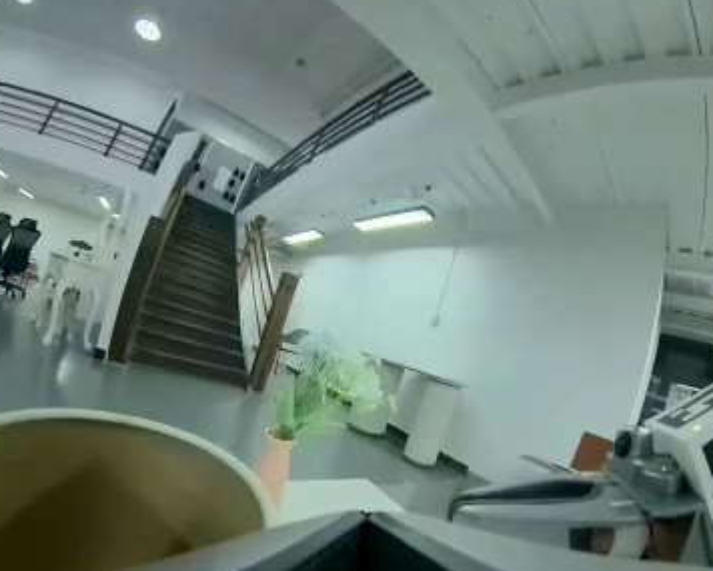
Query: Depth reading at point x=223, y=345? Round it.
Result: approx. 3.1 metres
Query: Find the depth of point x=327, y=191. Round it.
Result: approx. 3.5 metres
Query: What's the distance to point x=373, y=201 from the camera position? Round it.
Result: approx. 3.6 metres
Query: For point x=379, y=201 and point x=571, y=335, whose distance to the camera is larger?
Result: point x=379, y=201
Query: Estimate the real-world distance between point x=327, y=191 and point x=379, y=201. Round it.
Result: approx. 0.6 metres
